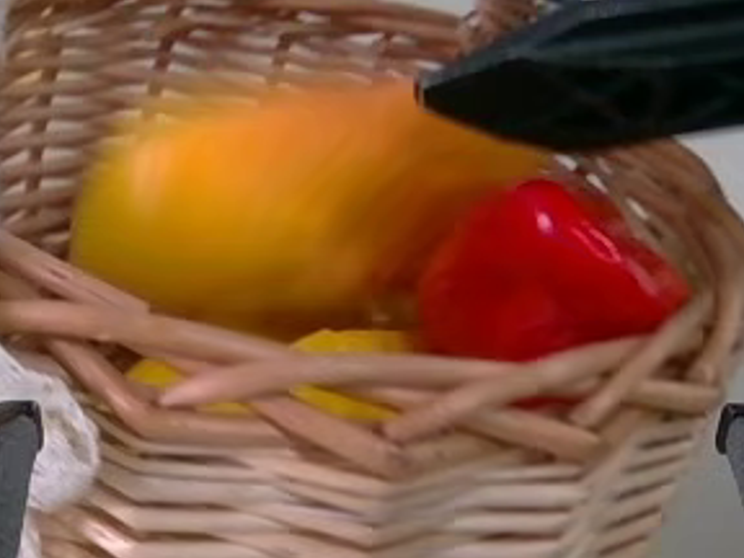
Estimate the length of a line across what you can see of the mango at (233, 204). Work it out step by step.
True size ≈ 8.3 cm
Edge pixels: (80, 198), (459, 214)
Size in pixels = √((459 - 80)² + (214 - 198)²) = 379 px
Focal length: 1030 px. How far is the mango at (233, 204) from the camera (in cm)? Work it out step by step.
Distance = focal length × true size / size in pixels = 1030 × 8.3 / 379 = 22.6 cm
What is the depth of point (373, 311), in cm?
22.7
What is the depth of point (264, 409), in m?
0.14
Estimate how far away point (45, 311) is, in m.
0.14
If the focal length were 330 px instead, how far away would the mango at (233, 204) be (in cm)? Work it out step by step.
Distance = focal length × true size / size in pixels = 330 × 8.3 / 379 = 7.2 cm
